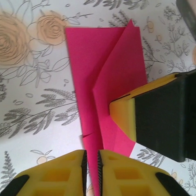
I'd like the distance from the camera to the pink paper at pixel column 96, row 57. (in m) Digits only.
0.159
What's nearer the camera in this picture, pixel column 70, row 27 or pixel column 188, row 139?
pixel column 188, row 139
Estimate the camera's range to pixel column 118, row 79. (in m) Digits only.
0.169
Looking at this photo, is pixel column 34, row 31 or pixel column 56, row 177 farther from where the picture was taken?
pixel column 34, row 31
Which is further off, pixel column 129, row 95 or pixel column 182, row 83?
pixel column 129, row 95
